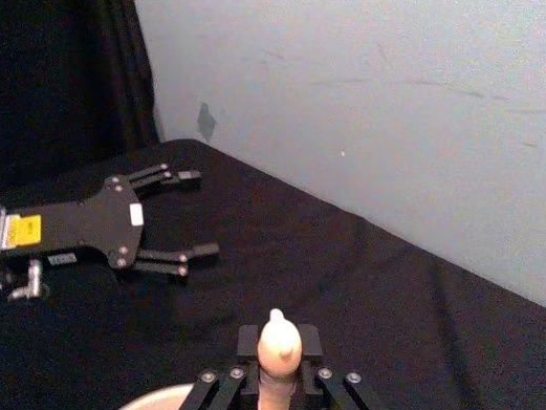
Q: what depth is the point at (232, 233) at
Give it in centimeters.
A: I'd estimate 51.2 cm.
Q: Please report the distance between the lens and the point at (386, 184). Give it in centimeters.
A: 47.9 cm or so.
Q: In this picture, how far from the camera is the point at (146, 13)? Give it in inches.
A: I'd say 30.6 in.
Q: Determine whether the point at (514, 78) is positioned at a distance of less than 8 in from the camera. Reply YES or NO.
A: NO
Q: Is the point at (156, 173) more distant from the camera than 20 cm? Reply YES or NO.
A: YES
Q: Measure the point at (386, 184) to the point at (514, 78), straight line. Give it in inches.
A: 6.9 in
